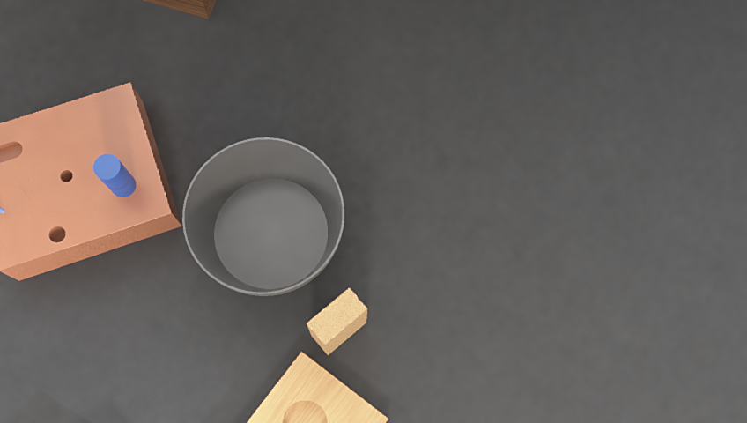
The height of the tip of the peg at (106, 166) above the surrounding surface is 7 cm.
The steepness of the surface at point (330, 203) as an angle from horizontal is 76 degrees.
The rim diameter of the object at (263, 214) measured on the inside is 16 cm.
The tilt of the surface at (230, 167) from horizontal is 78 degrees.
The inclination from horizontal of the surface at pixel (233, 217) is 0 degrees.
